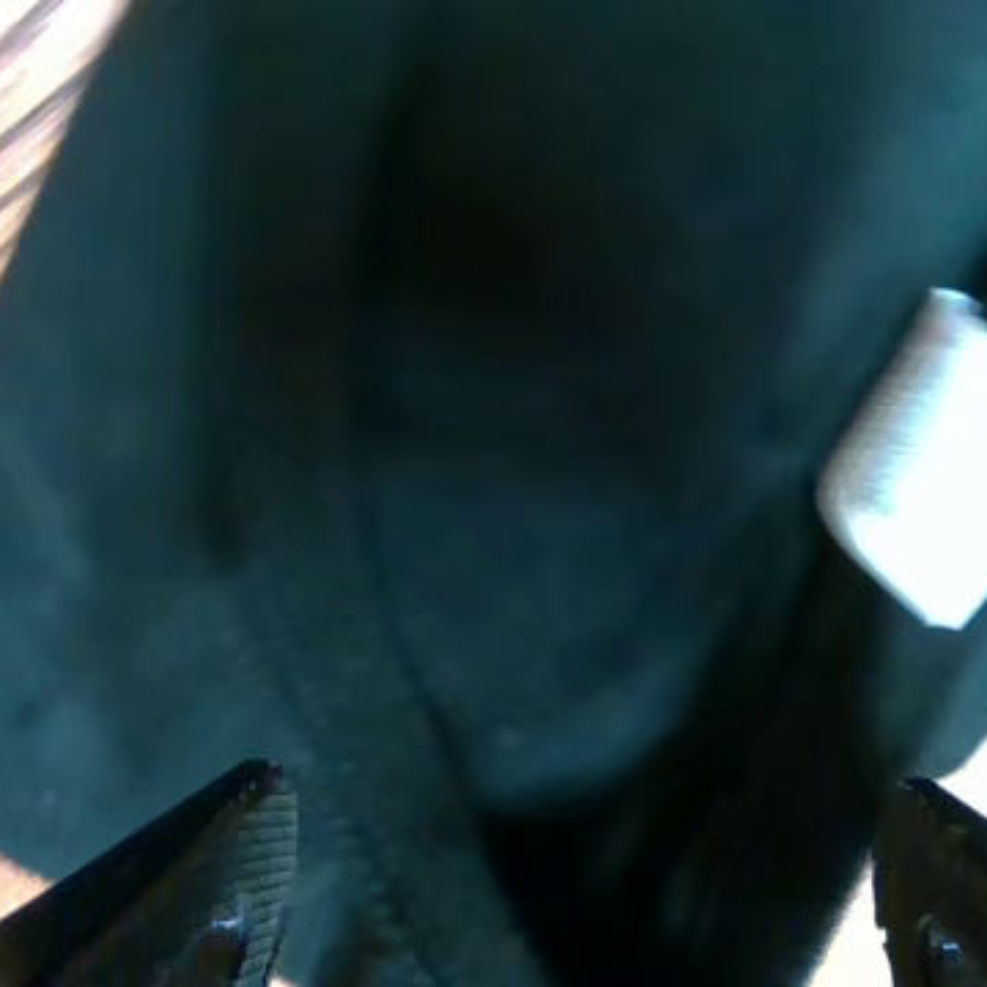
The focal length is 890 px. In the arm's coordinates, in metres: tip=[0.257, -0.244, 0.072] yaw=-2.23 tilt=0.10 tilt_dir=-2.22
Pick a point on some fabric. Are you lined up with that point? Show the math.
Fabric: pixel (475, 264)
Spot straight below the gripper: (548, 509)
Offset right in the image ≈ -0.010 m
Offset up in the image ≈ 0.043 m
Image right, in the arm's axes = (cos(yaw), sin(yaw)) = (cos(-2.23), sin(-2.23)) = (-0.612, -0.790)
Image up, in the arm's axes = (-sin(yaw), cos(yaw)) = (0.790, -0.612)
Move = offset right × image right + offset up × image up = -0.010 × (-0.612, -0.790) + 0.043 × (0.790, -0.612) = (0.040, -0.018) m
Goal = tip + move = (0.257, -0.244) + (0.040, -0.018) = (0.297, -0.262) m
Distance to move = √(0.040² + (-0.018)²) = 0.044 m
Lined up (within 0.02 m)? 0.044 ≥ 0.02, so no
